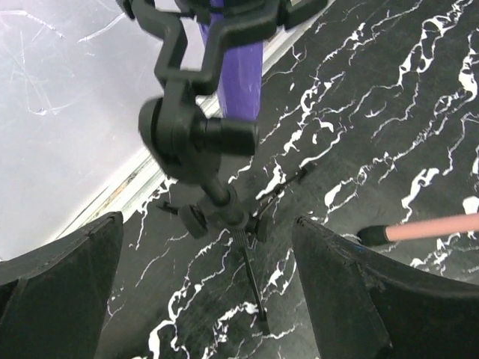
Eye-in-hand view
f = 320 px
> Would you say the black stand near 187,138 is less than 2.9 cm from the gripper's fingertips?
nope
